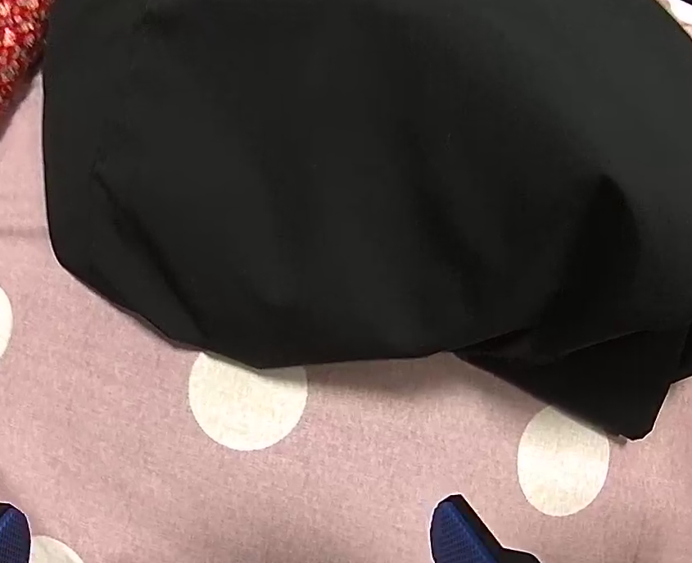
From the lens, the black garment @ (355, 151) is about 228 mm away.
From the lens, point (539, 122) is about 178 mm away.
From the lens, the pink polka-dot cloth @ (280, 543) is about 275 mm away.
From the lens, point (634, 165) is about 168 mm away.
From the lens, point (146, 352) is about 300 mm away.
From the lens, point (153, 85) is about 285 mm away.
